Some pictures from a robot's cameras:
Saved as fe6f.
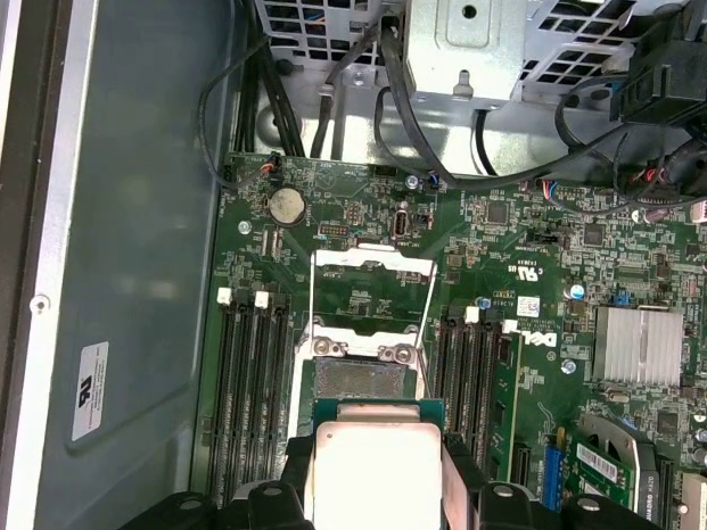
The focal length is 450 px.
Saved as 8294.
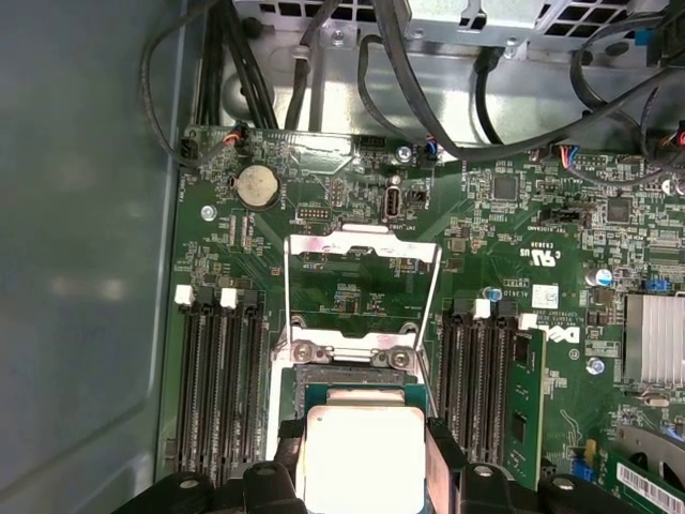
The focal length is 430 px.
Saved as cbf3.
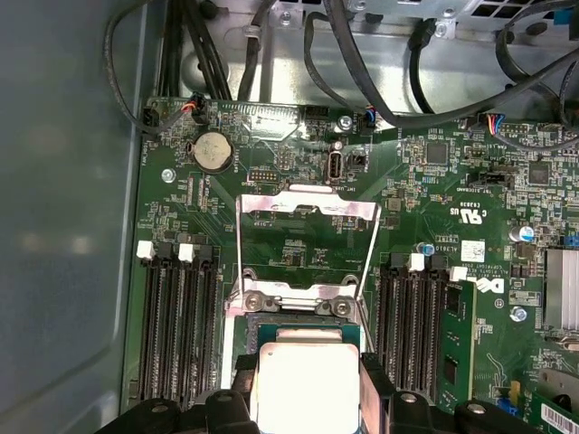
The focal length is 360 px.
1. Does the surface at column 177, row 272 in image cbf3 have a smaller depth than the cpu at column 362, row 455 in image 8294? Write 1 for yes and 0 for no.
0
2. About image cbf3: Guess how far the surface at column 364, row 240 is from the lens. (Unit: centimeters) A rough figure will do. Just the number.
20
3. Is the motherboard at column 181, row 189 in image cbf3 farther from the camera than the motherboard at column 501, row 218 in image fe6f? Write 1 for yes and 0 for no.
0
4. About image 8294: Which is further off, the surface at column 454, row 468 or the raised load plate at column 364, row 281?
raised load plate at column 364, row 281
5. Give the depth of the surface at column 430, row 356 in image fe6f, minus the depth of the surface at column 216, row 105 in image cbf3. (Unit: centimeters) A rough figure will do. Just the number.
6
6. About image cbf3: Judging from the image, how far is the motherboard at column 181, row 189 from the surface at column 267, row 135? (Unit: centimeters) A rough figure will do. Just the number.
6
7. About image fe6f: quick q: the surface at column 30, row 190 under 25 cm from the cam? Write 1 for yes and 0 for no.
1
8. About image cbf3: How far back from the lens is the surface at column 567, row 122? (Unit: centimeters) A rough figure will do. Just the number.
19
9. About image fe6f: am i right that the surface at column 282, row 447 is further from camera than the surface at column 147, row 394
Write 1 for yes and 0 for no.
1
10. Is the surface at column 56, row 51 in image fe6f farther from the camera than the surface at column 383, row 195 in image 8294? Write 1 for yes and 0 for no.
0
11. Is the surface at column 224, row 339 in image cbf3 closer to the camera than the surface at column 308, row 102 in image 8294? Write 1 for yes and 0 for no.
1
